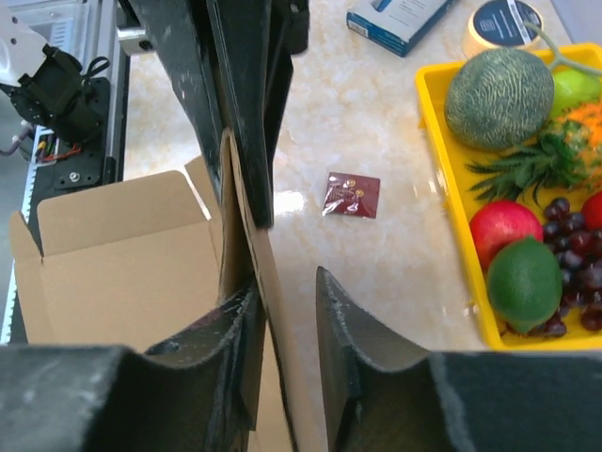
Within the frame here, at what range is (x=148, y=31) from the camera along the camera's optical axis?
0.343ft

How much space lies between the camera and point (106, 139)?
55.6cm

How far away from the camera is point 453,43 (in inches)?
22.72

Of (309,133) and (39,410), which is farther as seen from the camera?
(309,133)

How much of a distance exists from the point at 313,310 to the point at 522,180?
284 mm

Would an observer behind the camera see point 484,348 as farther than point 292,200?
No

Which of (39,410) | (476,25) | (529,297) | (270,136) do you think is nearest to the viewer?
(39,410)

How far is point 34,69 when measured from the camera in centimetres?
42.6

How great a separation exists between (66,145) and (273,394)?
1.536ft

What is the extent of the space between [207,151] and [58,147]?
0.556m

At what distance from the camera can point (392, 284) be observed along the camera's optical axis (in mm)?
454

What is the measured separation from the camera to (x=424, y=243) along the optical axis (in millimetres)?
469

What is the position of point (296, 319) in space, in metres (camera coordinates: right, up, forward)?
(-0.005, -0.110, 0.449)

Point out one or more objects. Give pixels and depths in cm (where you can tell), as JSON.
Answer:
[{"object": "small red packet", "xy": [353, 195], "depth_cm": 49.6}, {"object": "cardboard", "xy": [123, 255]}, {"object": "yellow fruit tray", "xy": [458, 221], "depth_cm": 41.1}]

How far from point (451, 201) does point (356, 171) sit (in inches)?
5.51

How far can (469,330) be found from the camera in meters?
0.428

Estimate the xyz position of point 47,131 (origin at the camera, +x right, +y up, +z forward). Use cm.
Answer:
(-40.1, 15.5, 57.7)

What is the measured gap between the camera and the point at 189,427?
0.053 m
